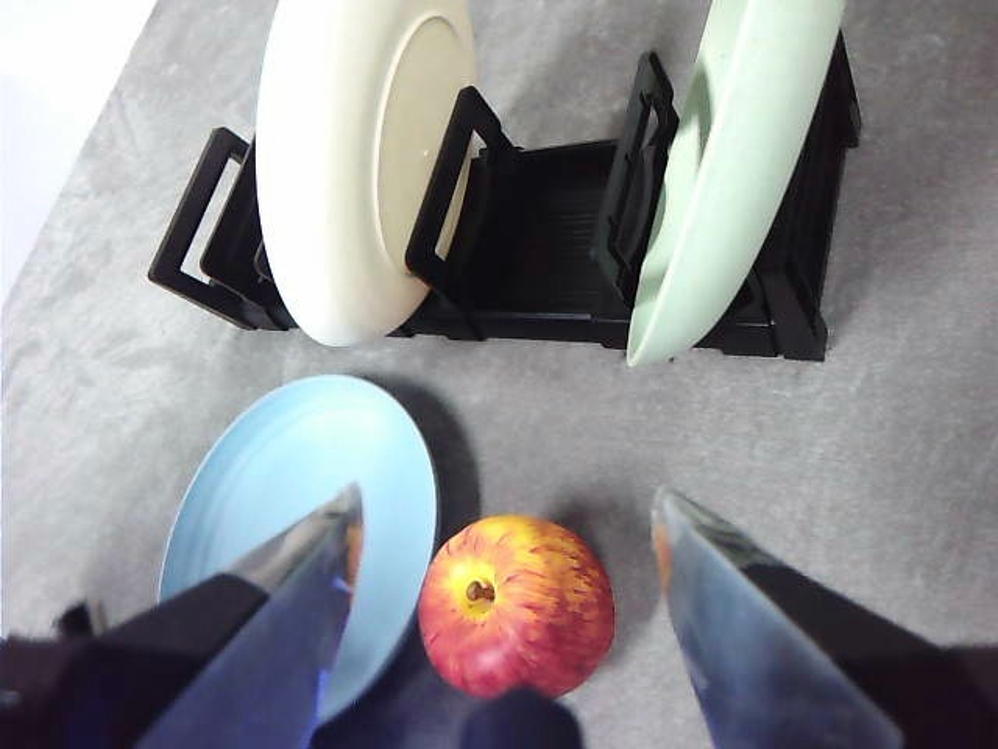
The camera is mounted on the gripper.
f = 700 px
Input: How far ahead of the fingertips is the apple at (518, 596), measured along the gripper's pointing direction?
(1) 58 mm
(2) 38 mm
(3) 90 mm
Output: 3
Input: For alignment with the apple at (518, 596), what lateral step should the arm take, in mm?
Output: right: 3 mm
Input: Please report the left/right offset of the blue plate at (323, 433) from the gripper.
(1) right: 114 mm
(2) left: 114 mm
Output: 2
Input: wrist camera vertical offset from the tool axis to the apple at (518, 596)
(1) up: 93 mm
(2) down: 93 mm
Output: 2
Input: How far past the fingertips, in the pointing direction, is the blue plate at (323, 433)?
(1) 1554 mm
(2) 869 mm
(3) 486 mm
(4) 272 mm
Output: 4
